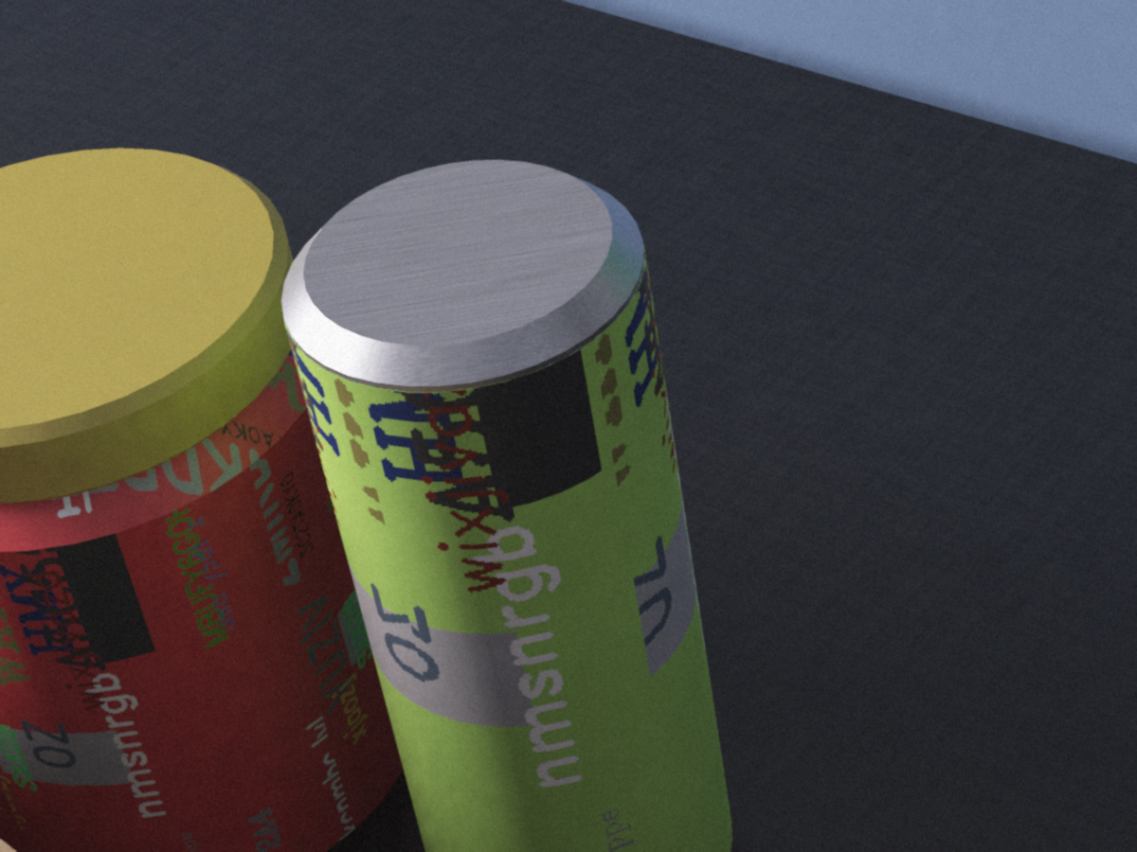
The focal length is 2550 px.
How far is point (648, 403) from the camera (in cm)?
37.1
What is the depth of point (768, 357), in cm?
55.4
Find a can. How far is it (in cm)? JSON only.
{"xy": [513, 509], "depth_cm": 36.3}
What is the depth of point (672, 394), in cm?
54.9
